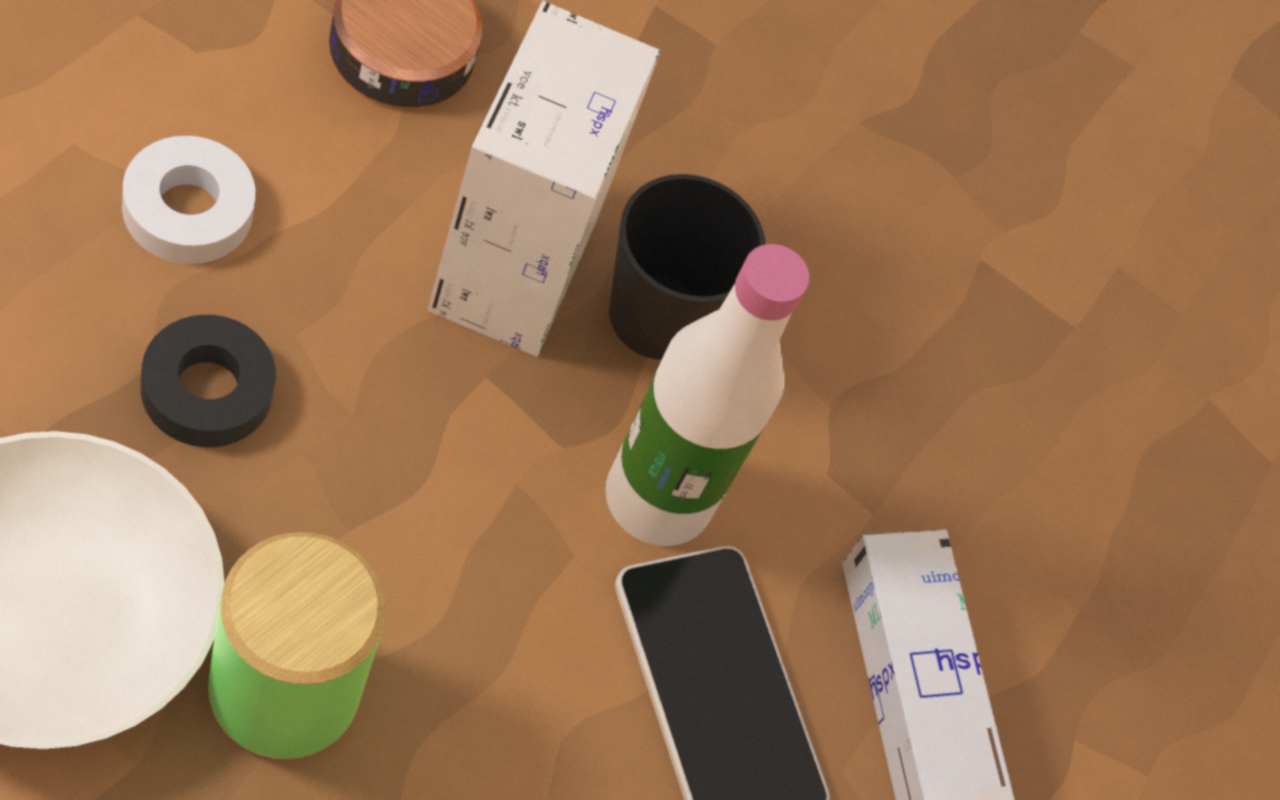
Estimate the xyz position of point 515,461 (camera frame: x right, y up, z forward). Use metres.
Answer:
(-0.066, -0.033, 1.189)

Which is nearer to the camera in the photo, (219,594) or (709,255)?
(219,594)

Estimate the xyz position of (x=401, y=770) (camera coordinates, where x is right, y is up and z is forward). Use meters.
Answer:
(-0.117, -0.182, 1.095)

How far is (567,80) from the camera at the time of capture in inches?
43.89

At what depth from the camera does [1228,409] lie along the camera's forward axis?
1.31 m

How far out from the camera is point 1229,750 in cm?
120.2

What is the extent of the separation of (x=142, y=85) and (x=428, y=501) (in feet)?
0.97

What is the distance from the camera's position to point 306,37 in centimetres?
128.9

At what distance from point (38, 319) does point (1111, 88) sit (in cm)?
67.5

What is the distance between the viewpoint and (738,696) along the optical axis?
1144mm

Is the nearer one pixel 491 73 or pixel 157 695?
pixel 157 695

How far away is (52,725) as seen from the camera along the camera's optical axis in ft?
3.45

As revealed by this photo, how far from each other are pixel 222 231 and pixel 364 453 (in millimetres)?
144

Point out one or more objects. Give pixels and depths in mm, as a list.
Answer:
- box (540, 176): 1085 mm

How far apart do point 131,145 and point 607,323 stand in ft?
0.92

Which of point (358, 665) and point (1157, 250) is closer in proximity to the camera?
point (358, 665)

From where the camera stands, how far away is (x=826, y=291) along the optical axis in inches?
50.60

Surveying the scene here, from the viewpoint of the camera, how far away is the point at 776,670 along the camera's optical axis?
1156 mm
